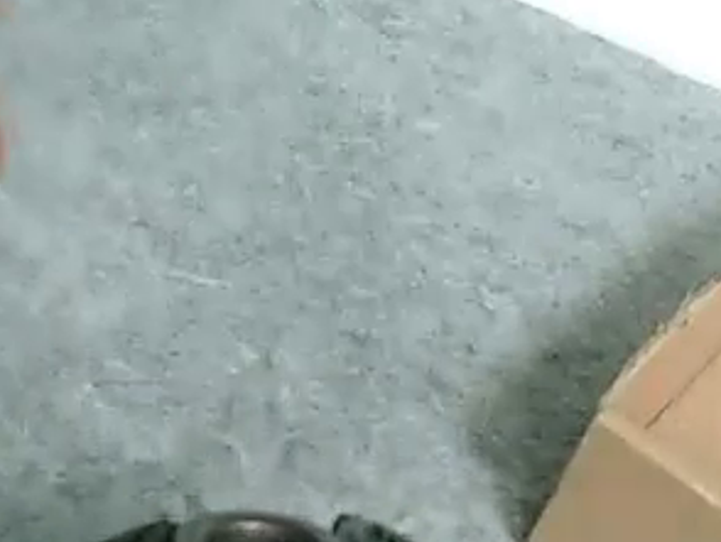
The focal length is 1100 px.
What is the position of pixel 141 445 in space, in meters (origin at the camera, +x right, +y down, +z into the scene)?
(-0.053, 0.042, 0.261)

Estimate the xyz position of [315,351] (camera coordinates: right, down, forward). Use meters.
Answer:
(-0.012, 0.022, 0.299)

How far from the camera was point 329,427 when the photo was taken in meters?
0.279

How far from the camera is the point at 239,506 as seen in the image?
25.7cm

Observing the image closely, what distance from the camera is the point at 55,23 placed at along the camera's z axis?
1.318ft

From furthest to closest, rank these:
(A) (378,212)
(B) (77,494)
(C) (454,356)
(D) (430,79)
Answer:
(D) (430,79)
(A) (378,212)
(C) (454,356)
(B) (77,494)

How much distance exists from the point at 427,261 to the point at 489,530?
4.00 inches

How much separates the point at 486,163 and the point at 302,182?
0.070 meters

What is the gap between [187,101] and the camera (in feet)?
1.249

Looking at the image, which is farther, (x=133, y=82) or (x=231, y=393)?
(x=133, y=82)

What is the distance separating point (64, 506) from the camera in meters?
0.244

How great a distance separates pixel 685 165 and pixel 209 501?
24.2 cm

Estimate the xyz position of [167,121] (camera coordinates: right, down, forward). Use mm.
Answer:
(-64, -50, 369)

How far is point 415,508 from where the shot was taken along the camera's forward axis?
265mm

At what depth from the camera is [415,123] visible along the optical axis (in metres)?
0.399

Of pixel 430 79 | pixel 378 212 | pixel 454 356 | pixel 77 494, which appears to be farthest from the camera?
pixel 430 79

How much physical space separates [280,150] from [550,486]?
151 millimetres

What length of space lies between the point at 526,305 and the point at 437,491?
3.28 inches

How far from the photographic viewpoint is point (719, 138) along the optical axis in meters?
0.436

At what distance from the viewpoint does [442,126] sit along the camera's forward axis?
0.402 m

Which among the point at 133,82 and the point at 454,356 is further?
the point at 133,82

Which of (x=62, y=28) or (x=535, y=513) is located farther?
(x=62, y=28)

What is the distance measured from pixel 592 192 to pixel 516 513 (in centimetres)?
15.3
